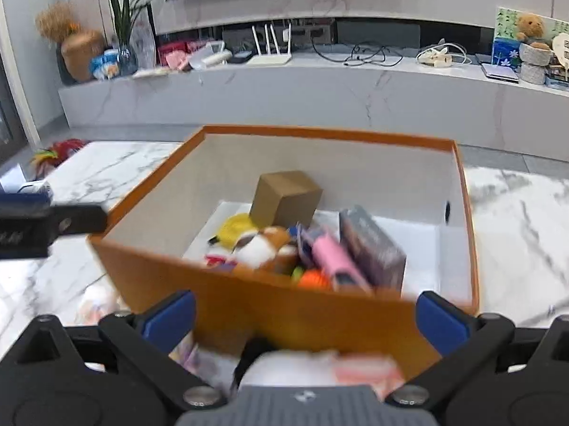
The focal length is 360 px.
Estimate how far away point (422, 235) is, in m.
0.412
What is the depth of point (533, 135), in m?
1.292
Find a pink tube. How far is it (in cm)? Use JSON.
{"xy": [337, 260], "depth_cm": 29.2}
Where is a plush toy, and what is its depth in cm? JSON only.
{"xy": [265, 247], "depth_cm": 32.2}
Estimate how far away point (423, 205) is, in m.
0.405
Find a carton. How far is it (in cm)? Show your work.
Location: (286, 198)
Opposite edges: (252, 201), (320, 197)
Apparent span = √((320 - 252)² + (201 - 197)²) = 68 px
Real span ≈ 7.7 cm
Distance = focal length × real span / apparent span = 360 × 7.7 / 68 = 40.8 cm
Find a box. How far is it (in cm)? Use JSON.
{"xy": [265, 311], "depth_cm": 23.8}
